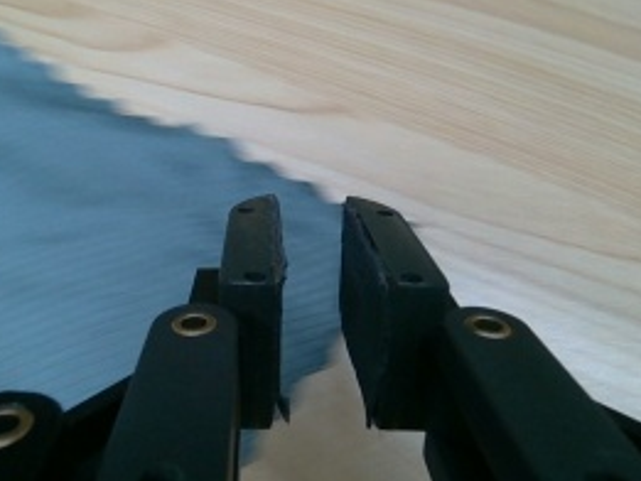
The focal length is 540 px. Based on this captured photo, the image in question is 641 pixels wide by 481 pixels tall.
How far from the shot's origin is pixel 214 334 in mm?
68

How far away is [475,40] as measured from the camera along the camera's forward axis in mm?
170

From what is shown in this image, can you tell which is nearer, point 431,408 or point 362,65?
point 431,408

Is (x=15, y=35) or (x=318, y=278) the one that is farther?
(x=15, y=35)

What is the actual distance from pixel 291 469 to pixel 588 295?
3.19 inches

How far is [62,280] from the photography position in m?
0.116

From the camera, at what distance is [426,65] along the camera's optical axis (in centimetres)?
16.5

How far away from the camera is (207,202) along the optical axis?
0.130 m

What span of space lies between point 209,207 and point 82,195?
35mm

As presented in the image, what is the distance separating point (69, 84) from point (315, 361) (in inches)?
4.58

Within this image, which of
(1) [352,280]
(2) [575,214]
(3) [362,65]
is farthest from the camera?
(3) [362,65]

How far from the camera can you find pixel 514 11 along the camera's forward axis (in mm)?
176

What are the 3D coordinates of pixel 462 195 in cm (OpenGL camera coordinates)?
(3.7, 1.2, -14.6)

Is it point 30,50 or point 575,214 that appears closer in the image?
point 575,214

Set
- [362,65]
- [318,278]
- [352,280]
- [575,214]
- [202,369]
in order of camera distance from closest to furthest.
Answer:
[202,369] → [352,280] → [318,278] → [575,214] → [362,65]

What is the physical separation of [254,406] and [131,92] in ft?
0.379

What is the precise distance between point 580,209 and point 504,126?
3.1 centimetres

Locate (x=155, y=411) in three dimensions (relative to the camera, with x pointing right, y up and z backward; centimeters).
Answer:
(-1.7, -1.8, -5.4)

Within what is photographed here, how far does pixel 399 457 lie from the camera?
0.384ft

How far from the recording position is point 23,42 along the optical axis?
16.6 centimetres

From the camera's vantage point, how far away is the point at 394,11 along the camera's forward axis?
0.175m

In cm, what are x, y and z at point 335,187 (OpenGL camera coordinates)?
(0.4, 1.4, -14.5)

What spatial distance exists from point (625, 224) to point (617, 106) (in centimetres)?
3.9
